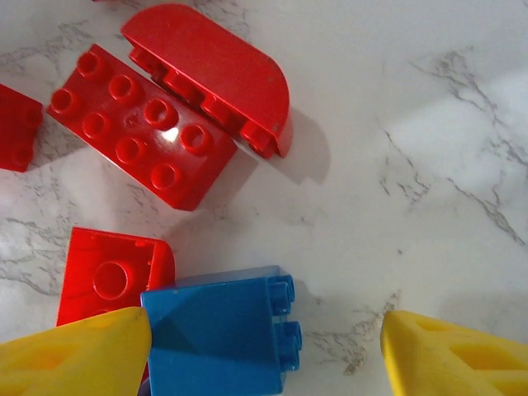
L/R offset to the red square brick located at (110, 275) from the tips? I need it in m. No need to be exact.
0.05 meters left
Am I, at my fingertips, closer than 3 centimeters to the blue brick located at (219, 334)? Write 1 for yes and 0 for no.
1
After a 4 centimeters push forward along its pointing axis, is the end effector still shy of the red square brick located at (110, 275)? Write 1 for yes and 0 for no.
0
